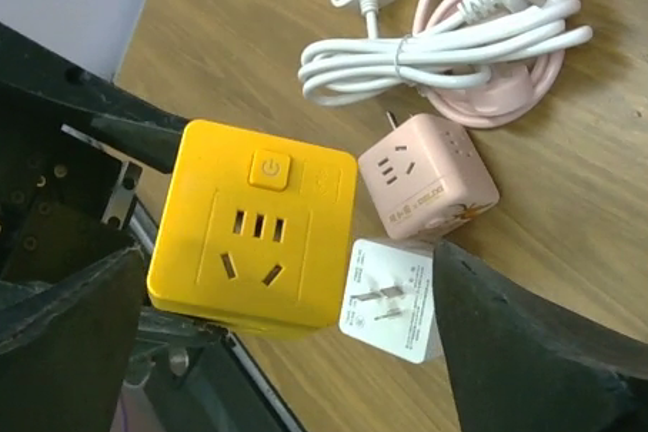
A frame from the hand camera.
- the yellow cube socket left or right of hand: Left.
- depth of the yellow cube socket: 171 mm.
